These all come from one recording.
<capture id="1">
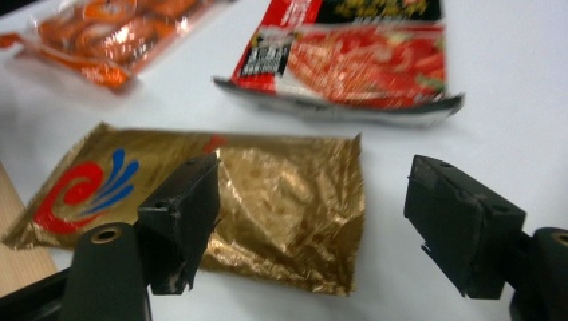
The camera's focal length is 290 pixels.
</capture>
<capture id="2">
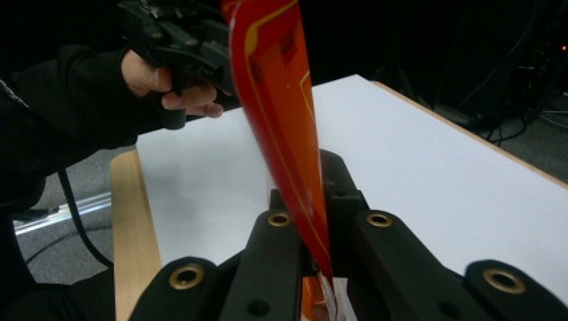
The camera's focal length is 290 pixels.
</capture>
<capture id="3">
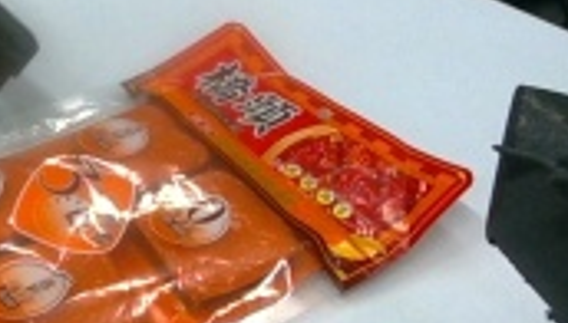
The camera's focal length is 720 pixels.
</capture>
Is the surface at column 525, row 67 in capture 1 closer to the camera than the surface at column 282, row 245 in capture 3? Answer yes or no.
yes

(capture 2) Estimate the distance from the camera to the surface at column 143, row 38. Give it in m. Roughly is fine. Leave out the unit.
0.20

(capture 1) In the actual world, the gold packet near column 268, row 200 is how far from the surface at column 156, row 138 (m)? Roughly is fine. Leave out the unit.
0.09

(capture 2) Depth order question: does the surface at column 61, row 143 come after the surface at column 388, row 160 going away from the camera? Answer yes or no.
no

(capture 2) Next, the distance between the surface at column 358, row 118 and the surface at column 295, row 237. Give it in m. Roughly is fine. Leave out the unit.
0.50

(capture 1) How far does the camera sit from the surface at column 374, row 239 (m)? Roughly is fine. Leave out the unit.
0.16

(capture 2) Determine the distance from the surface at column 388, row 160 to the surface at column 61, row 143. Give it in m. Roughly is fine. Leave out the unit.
0.43

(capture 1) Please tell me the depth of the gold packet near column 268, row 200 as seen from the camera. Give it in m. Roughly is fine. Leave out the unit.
0.15

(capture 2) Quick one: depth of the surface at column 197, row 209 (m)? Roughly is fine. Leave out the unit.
0.39

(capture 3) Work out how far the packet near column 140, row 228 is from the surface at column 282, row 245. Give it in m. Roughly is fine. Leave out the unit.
0.06

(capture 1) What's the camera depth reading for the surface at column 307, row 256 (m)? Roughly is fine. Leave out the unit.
0.13

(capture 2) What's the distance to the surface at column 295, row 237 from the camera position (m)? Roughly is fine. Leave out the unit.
0.07

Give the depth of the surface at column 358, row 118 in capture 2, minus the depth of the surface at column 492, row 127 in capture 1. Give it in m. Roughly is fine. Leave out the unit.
0.35

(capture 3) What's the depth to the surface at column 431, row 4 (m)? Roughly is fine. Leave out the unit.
0.55

